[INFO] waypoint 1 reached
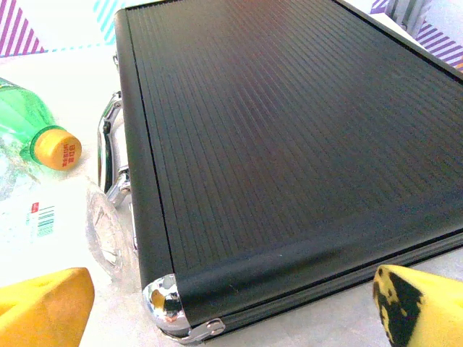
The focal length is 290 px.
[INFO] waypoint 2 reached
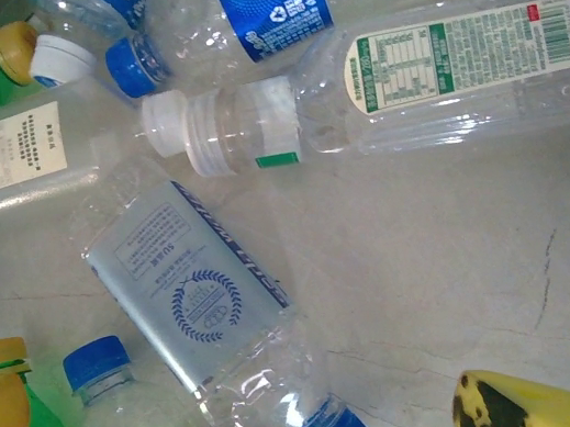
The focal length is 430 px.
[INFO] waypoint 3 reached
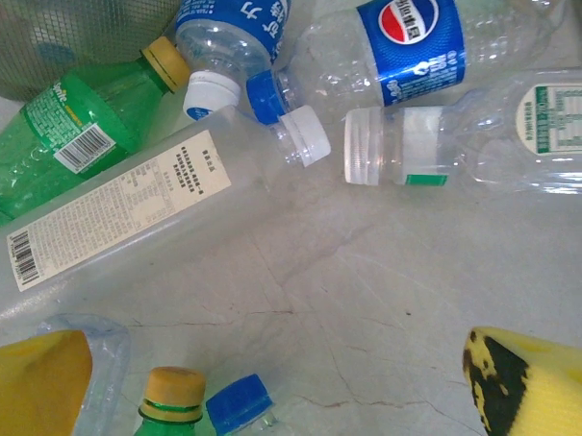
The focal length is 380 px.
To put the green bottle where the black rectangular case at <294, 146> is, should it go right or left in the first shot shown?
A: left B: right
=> B
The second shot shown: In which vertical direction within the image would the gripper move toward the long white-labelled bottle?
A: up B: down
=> A
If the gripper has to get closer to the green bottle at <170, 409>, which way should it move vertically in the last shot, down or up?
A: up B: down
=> B
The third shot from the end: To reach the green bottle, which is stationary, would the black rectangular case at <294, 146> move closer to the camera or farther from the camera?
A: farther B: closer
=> A
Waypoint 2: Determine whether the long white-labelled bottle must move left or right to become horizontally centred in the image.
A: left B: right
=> A
